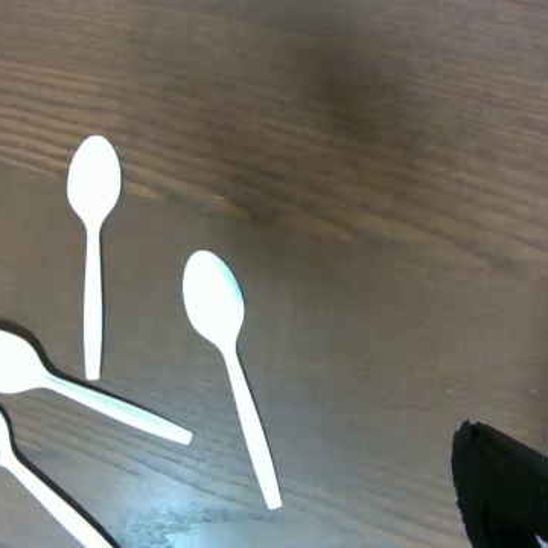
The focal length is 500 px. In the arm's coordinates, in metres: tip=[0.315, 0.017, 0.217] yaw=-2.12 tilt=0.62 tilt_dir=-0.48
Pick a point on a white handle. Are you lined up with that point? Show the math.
White handle: at (250, 420)
Where the gripper would land if lowered straight down: (232, 385)
Gap right in the picture ~ 0.012 m
Gap up in the picture ~ -0.022 m
Picture right, in the arm's axes = (cos(yaw), sin(yaw)) = (cos(-2.12), sin(-2.12)) = (-0.522, -0.853)
Picture up, in the arm's axes = (-sin(yaw), cos(yaw)) = (0.853, -0.522)
Move = gap right * picture right + gap up * picture up = 0.012 * (-0.522, -0.853) + (-0.022) * (0.853, -0.522) = (-0.025, 0.001) m
New position = tip + move = (0.315, 0.017) + (-0.025, 0.001) = (0.290, 0.018) m
Length of the move = sqrt((-0.025)**2 + 0.001**2) = 0.025 m
Lined up (within 0.02 m)? 0.025 >= 0.02, so no
